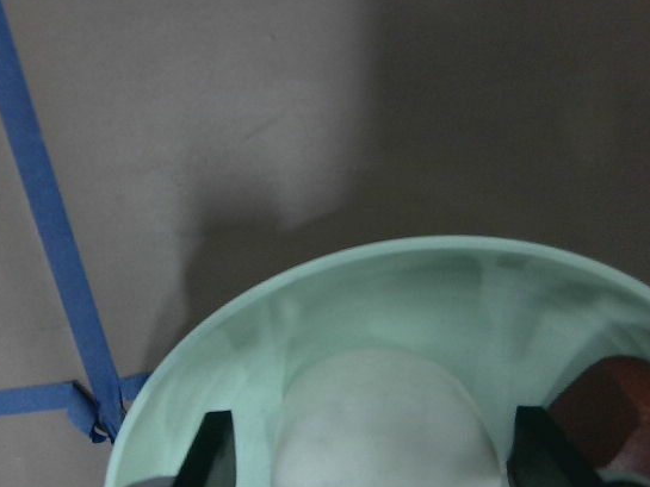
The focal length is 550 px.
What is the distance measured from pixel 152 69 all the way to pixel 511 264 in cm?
11.6

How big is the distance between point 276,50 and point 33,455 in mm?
159

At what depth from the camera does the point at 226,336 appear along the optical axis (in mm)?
161

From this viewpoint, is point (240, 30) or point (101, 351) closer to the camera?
point (240, 30)

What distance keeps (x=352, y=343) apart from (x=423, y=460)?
40 mm

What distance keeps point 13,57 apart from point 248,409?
121 mm

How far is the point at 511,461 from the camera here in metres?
0.173

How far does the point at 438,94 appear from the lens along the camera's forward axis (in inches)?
6.02

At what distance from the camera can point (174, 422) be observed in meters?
0.162

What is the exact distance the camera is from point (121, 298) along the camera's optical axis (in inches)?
6.80

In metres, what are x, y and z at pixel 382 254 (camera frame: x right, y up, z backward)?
(0.017, -0.003, -0.160)

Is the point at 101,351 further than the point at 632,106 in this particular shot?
Yes

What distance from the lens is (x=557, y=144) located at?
15.7 cm

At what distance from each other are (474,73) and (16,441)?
0.190 meters

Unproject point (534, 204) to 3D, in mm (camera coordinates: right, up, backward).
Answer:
(62, 12, -163)

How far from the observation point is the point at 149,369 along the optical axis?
0.181m

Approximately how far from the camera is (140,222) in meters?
0.165

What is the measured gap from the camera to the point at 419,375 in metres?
0.161

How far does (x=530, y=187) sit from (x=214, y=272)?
0.098 m

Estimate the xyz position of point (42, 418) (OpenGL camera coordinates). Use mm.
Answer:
(-95, -59, -187)
